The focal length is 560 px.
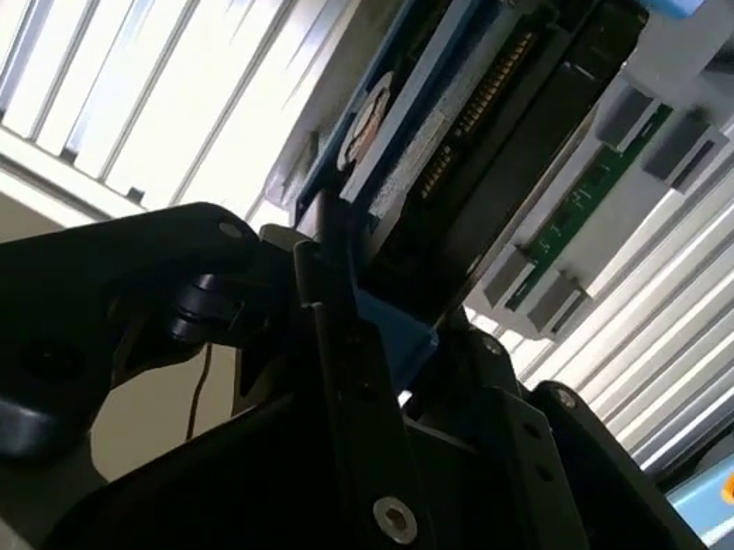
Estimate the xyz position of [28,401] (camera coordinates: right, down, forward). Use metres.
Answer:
(-0.038, 0.014, 0.062)

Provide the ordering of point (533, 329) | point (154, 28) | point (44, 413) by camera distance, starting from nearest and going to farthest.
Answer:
point (44, 413), point (154, 28), point (533, 329)

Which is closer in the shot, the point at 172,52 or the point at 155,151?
the point at 172,52

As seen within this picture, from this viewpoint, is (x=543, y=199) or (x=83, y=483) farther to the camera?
(x=543, y=199)

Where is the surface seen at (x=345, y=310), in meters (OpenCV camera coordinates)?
(-0.004, 0.007, 0.103)

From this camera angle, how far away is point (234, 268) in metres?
0.11

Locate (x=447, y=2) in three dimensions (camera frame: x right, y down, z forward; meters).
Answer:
(0.025, -0.084, 0.171)

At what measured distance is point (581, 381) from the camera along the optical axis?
396mm

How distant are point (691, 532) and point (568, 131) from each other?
7.6 centimetres

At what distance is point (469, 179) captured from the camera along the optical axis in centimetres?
12.3

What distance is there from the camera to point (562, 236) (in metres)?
0.32

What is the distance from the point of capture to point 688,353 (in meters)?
0.39

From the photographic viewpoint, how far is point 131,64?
0.29 m

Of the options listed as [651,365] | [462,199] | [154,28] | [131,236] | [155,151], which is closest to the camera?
[131,236]

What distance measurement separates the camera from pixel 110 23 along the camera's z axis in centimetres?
28.5

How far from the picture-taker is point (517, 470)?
0.08 metres

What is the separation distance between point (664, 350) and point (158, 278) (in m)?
0.38

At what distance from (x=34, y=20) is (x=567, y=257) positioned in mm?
324

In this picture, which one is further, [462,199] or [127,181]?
[127,181]

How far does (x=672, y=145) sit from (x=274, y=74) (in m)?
0.22

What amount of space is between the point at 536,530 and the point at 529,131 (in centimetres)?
7.8

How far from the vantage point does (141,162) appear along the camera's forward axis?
319mm

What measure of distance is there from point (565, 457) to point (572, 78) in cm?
7.5
